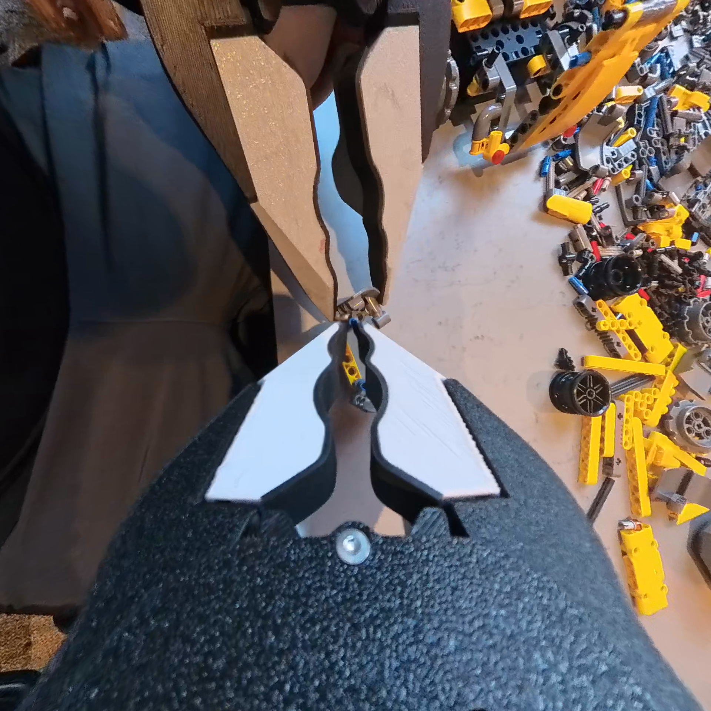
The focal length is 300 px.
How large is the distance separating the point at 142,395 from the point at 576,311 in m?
0.339

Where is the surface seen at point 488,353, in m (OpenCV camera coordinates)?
(0.093, -0.001, 0.207)

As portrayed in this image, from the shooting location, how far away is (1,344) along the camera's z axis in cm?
18.0

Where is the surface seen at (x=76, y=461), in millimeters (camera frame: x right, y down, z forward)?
(-203, 77, 216)

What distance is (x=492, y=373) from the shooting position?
0.679 ft

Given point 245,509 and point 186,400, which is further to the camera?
point 186,400

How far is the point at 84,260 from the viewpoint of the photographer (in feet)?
0.733

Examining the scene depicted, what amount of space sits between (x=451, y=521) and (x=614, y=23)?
0.209 m

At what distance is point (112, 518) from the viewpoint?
0.729ft

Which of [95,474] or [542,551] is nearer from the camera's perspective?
[542,551]

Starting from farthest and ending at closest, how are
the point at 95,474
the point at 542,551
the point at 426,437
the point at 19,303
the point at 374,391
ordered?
the point at 95,474, the point at 19,303, the point at 374,391, the point at 426,437, the point at 542,551

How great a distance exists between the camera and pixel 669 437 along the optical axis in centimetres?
22.7

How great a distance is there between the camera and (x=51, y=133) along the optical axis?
0.737ft

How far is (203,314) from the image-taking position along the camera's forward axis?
0.261 m

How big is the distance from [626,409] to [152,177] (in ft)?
1.333

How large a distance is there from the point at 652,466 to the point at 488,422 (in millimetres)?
241

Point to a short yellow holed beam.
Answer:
(349,361)

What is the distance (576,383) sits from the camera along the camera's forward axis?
19.6 cm
